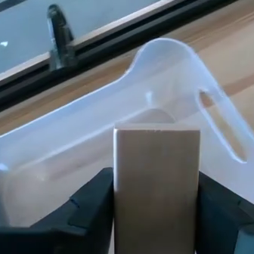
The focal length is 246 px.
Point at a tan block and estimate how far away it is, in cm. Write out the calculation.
Pixel: (157, 192)
Edge pixels: (114, 197), (196, 197)
Span in pixels = 196 − 114 = 82 px
True span ≈ 2.8 cm
Distance = focal length × true span / span in pixels = 246 × 2.8 / 82 = 8.4 cm
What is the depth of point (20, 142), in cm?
23.9
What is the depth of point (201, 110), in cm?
23.4
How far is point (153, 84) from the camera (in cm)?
24.8
